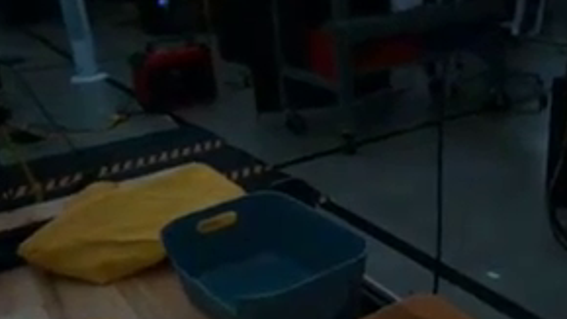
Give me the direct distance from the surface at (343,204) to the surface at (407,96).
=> 4.2 feet.
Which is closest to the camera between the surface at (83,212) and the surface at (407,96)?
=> The surface at (83,212).
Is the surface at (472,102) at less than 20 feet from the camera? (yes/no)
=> Yes.
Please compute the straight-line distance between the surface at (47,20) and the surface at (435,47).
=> 11.4 feet.
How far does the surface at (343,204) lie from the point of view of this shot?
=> 9.8 feet.
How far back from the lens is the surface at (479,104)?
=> 13.5 feet.
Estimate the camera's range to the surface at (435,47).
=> 11.5 feet.
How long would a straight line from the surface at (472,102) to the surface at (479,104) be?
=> 0.2 feet.
